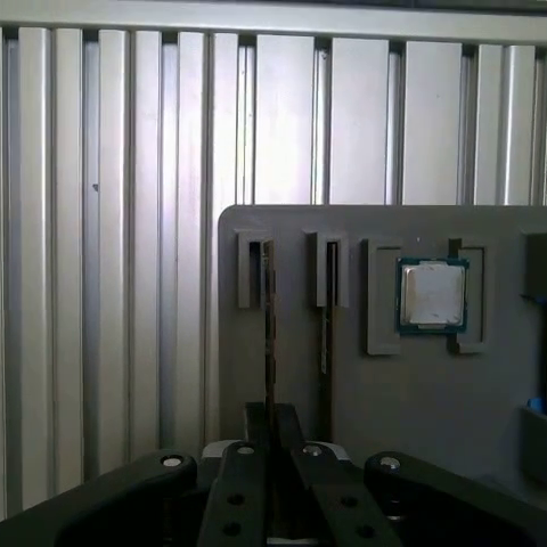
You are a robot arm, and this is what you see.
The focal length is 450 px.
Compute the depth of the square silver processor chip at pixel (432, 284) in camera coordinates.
Approximately 21.8cm

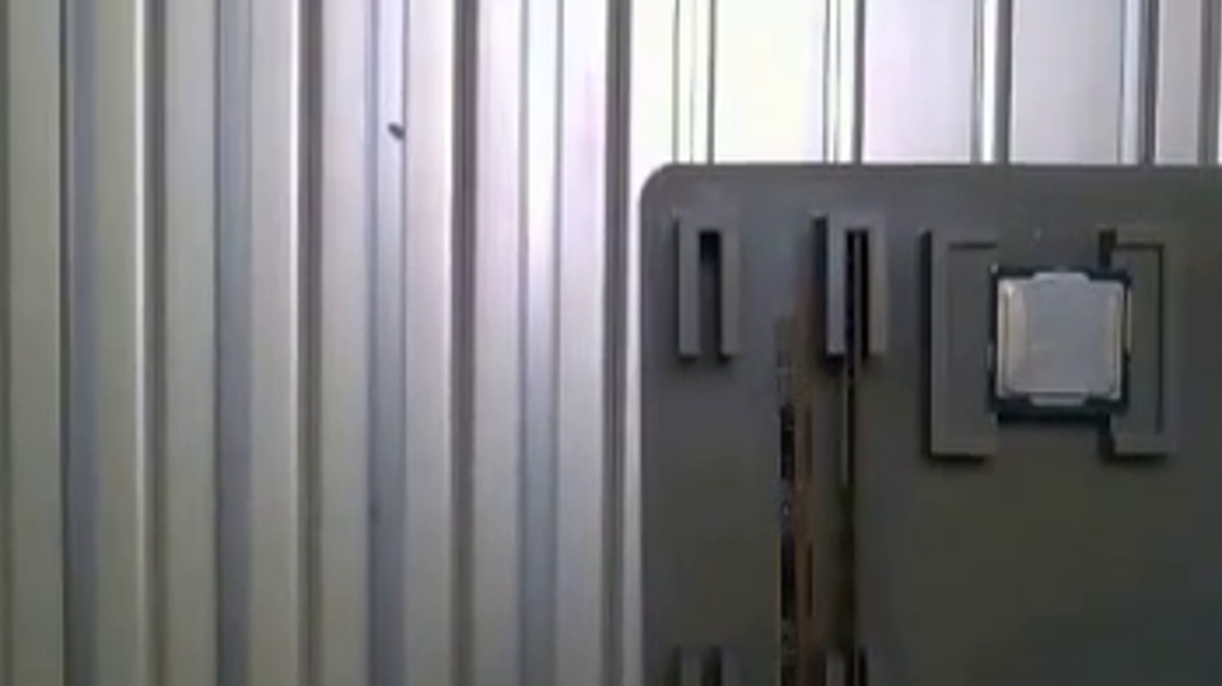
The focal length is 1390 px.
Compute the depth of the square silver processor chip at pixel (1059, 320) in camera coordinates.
Approximately 34.6cm

